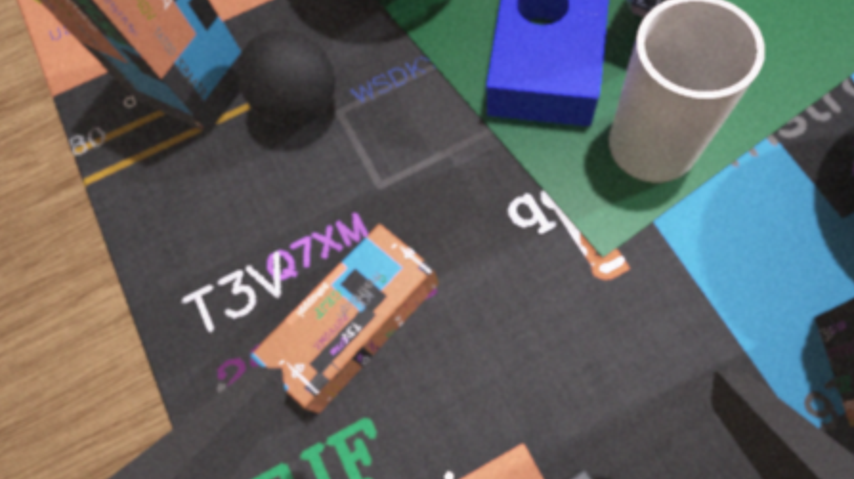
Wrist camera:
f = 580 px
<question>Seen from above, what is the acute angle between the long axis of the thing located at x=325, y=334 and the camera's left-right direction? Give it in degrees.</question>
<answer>47 degrees</answer>
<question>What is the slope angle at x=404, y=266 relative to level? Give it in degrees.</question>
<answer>0 degrees</answer>
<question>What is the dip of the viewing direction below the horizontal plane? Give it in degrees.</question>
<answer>67 degrees</answer>
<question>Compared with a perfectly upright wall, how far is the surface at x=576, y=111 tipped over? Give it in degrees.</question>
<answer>0 degrees</answer>
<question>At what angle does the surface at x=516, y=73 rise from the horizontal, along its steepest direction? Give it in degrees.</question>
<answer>0 degrees</answer>
